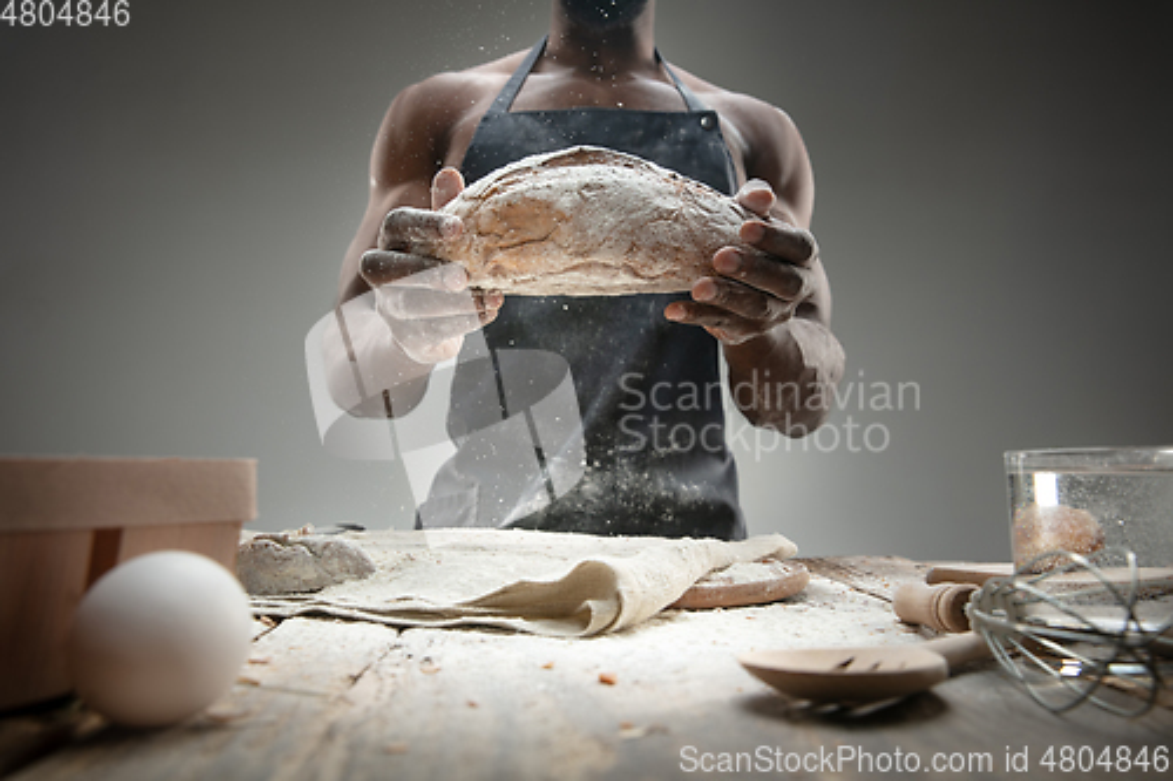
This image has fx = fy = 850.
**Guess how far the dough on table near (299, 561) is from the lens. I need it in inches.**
19.7

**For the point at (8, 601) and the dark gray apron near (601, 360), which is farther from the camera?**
dark gray apron near (601, 360)

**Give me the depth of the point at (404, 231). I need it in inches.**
21.2

